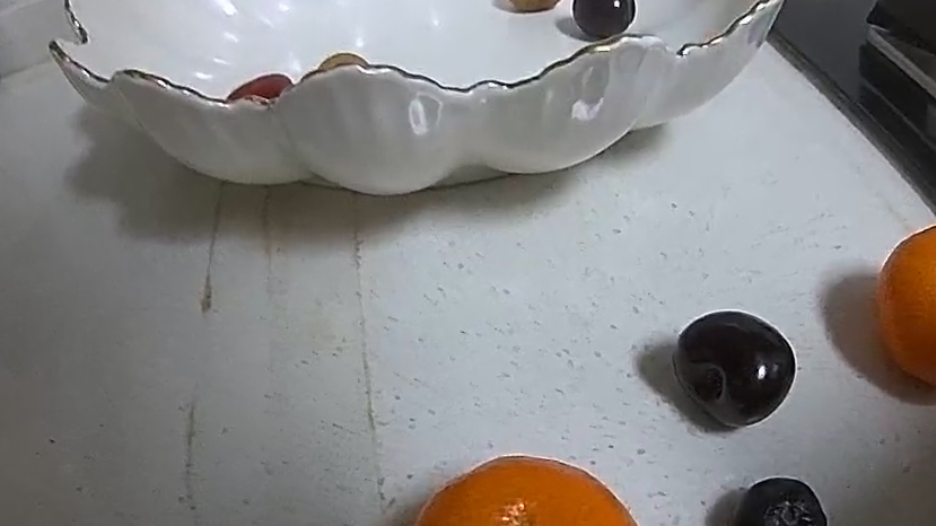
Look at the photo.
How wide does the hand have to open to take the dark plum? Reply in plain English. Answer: From the image, the width of the dark plum is estimated at 1.1 inches.
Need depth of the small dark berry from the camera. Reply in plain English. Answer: The estimated depth of the small dark berry from the camera is 5.4 inches.
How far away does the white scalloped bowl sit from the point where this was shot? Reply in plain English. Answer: From the lens, the white scalloped bowl is about 6.3 inches away.
